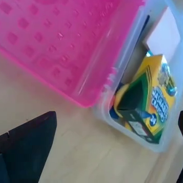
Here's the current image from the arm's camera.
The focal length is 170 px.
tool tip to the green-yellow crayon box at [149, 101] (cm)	10.1
